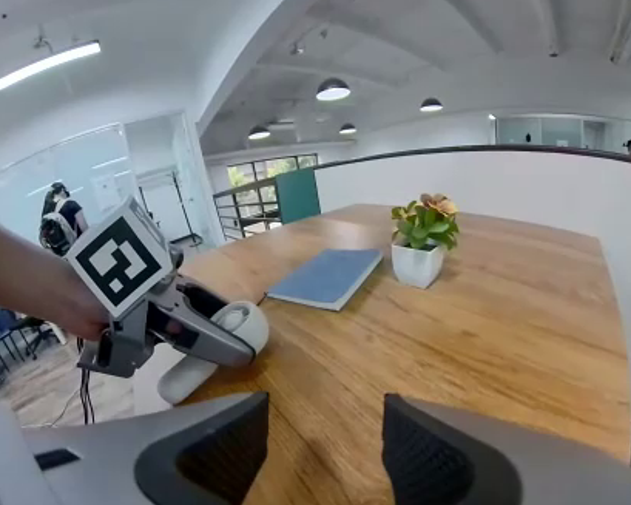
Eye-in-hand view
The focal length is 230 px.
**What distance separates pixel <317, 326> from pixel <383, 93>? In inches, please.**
279in

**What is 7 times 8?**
Seven times eight is 56.

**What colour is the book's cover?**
The book's cover is blue.

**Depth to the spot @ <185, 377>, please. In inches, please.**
8in

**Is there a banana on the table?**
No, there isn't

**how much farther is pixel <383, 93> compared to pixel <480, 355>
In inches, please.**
211in

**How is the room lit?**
Brightly and evenly

